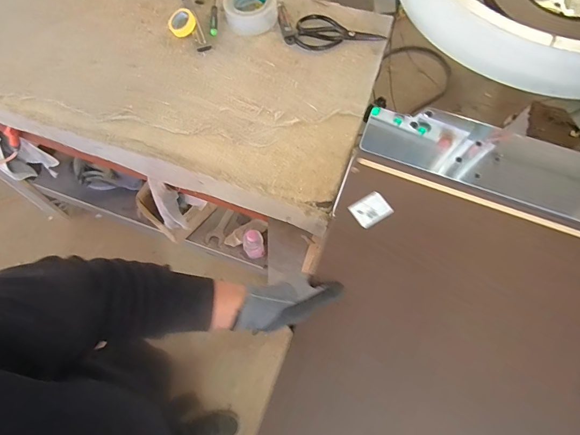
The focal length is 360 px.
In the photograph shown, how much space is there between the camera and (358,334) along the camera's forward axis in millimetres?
669

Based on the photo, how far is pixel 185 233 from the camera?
4.028 ft

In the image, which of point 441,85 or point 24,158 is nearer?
point 24,158

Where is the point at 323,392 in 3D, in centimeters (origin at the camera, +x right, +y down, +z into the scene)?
(5.7, 30.5, 64.5)

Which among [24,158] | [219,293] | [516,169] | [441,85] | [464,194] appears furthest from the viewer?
[441,85]

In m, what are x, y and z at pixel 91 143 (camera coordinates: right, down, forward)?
(-0.395, -0.148, 0.686)

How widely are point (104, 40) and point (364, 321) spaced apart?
2.602 feet

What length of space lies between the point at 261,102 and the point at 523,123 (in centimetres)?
87.4

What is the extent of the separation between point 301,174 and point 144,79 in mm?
386

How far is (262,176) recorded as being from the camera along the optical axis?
0.651m

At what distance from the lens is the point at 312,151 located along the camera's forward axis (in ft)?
2.195

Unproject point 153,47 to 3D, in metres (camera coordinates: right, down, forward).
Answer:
(-0.297, -0.369, 0.753)

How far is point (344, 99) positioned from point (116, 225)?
1276mm

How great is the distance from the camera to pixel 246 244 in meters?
1.139

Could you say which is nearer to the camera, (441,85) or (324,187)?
(324,187)

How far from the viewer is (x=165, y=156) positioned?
660mm

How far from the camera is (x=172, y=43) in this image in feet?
2.499

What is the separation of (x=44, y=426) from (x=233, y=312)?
267 millimetres

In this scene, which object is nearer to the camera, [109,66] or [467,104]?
[109,66]

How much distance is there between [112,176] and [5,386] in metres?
1.197

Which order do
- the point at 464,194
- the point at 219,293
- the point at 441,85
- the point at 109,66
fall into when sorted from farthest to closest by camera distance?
1. the point at 441,85
2. the point at 109,66
3. the point at 464,194
4. the point at 219,293

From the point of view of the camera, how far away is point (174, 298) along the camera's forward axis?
0.443m

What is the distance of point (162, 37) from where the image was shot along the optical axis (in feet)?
2.510
